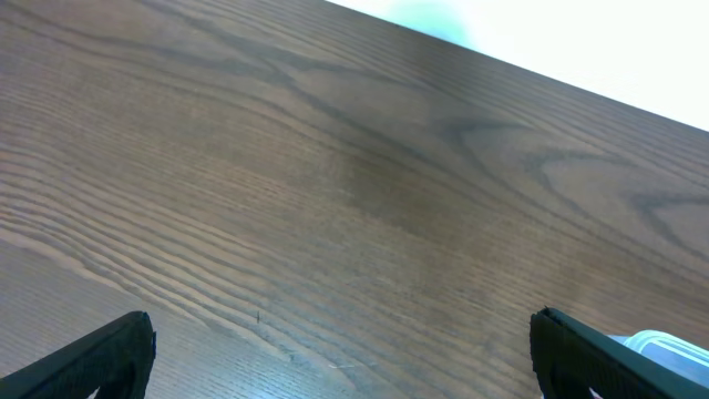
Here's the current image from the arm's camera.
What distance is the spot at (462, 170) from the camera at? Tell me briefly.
It's roughly 35.1 centimetres from the lens.

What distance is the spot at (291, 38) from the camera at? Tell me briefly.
It's roughly 38.5 centimetres from the lens.

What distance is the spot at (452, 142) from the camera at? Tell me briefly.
It's roughly 35.8 centimetres from the lens.

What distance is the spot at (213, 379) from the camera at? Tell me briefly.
It's roughly 29.9 centimetres from the lens.

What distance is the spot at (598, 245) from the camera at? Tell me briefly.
It's roughly 33.6 centimetres from the lens.

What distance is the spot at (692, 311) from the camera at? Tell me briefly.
It's roughly 32.2 centimetres from the lens.

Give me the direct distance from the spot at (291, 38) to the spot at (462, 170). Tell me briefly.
They're about 22.8 centimetres apart.

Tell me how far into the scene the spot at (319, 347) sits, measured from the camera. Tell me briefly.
The depth is 30.7 centimetres.

